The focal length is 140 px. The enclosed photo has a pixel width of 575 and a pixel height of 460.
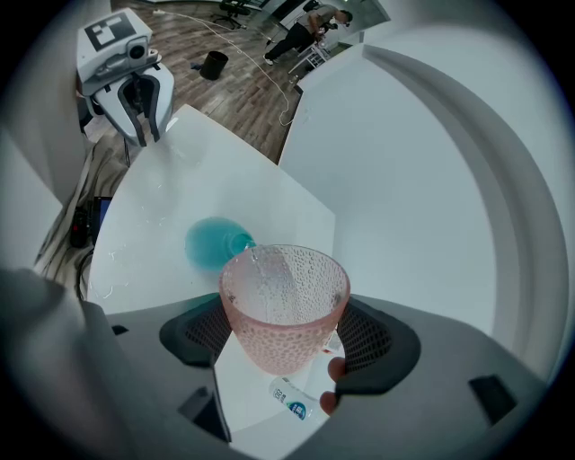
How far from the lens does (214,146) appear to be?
0.776 ft

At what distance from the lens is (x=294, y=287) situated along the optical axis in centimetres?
10.5

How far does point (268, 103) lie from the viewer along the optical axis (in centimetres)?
138.0

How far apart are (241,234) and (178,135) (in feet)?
0.84

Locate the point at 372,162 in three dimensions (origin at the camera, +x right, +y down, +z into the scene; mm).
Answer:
(431, -331, 573)

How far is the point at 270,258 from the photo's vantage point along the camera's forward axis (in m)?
0.10

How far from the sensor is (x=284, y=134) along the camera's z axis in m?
1.50

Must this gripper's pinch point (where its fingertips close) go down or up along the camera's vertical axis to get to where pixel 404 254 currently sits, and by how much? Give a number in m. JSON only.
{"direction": "down", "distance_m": 0.037}

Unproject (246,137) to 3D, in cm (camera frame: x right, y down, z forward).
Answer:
(-38.6, -88.4, 114.2)

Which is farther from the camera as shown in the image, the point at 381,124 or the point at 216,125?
the point at 381,124

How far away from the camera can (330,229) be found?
501mm

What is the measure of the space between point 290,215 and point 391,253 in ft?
1.25

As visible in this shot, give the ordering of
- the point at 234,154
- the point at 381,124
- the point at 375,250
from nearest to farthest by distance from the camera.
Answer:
the point at 234,154, the point at 375,250, the point at 381,124

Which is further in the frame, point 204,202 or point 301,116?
point 301,116

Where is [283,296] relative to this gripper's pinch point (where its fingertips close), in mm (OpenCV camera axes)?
(4, 4, 1)

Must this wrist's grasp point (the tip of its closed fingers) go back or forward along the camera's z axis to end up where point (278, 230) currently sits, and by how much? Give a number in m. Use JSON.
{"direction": "forward", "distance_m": 0.225}

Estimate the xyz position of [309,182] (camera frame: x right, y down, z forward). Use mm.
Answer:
(152, -299, 860)

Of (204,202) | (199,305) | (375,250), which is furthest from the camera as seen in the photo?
(375,250)

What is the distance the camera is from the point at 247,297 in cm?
9.7

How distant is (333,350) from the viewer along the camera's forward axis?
0.21 m

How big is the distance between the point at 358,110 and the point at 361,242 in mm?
1008

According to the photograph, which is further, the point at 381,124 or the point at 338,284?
the point at 381,124

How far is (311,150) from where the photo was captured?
3.237 feet

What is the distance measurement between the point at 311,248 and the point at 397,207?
15.00 inches

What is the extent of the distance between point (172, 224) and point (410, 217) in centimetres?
66.5

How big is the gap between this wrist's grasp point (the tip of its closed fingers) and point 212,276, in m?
0.17

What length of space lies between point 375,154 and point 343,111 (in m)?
0.68
